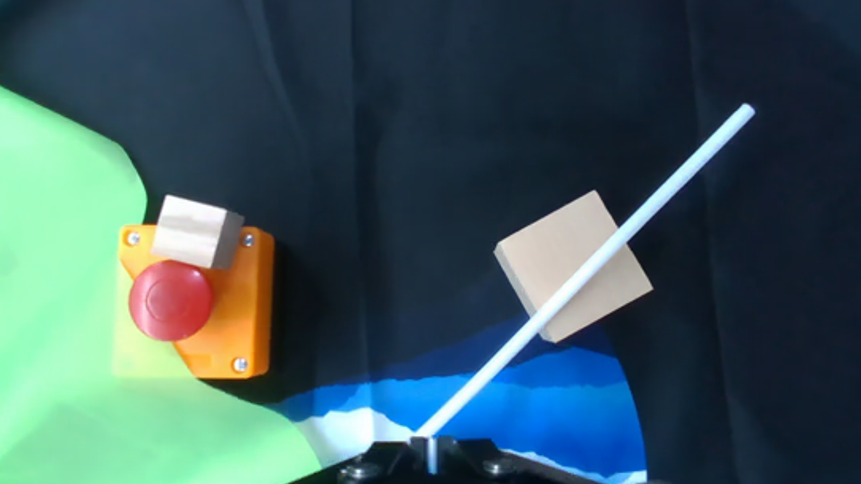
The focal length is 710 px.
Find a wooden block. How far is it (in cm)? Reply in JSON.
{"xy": [198, 227], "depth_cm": 34.1}
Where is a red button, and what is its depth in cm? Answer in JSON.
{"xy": [172, 291], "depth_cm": 34.5}
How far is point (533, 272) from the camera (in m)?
0.372
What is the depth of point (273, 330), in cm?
42.6
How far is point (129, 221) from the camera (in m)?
0.433
